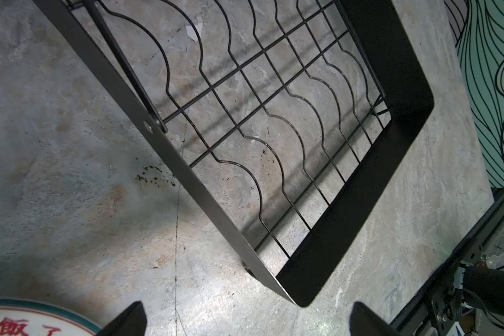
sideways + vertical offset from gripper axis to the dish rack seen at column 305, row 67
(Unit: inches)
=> 2.6 right, 3.7 up
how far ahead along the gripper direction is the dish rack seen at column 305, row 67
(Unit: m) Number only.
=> 0.210
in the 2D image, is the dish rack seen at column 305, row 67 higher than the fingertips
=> yes
